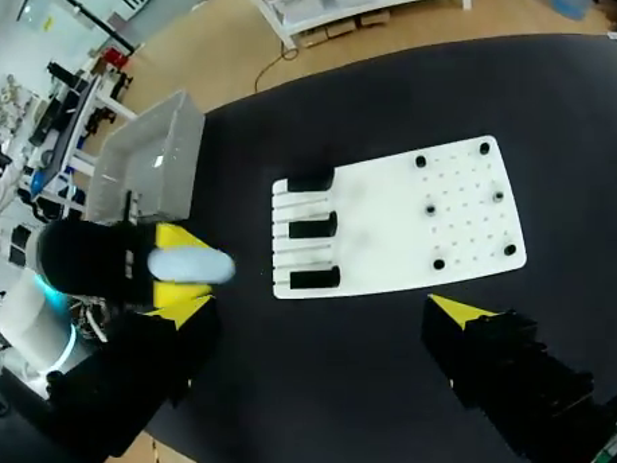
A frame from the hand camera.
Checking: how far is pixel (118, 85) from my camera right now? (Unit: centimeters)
257.3 centimeters.
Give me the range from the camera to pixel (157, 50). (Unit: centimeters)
256.6 centimeters.
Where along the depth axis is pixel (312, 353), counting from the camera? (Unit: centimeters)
32.0 centimeters.
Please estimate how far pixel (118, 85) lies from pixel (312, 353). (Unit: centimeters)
375.8 centimeters.
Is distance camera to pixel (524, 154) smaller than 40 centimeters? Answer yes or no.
Yes.
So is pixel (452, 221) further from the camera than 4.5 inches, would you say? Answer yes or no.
Yes.
